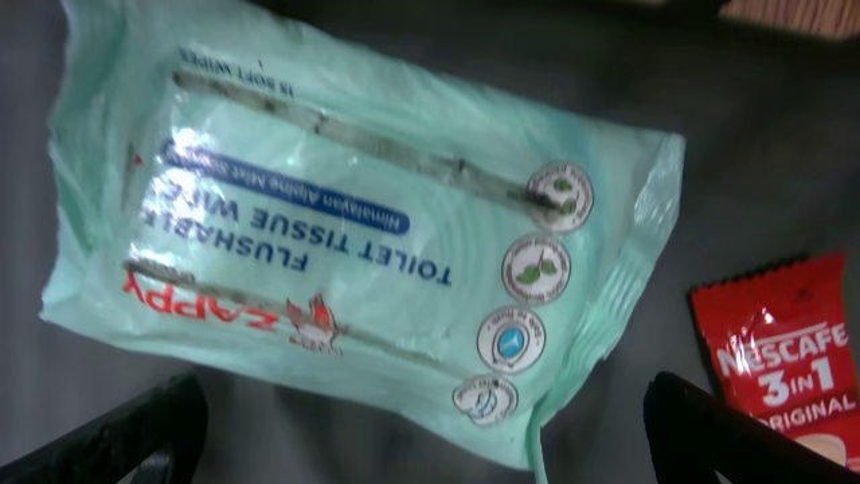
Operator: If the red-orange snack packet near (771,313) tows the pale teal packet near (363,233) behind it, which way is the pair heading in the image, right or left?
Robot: right
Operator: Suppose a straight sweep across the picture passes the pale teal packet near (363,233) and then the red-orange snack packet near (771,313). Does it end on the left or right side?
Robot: right
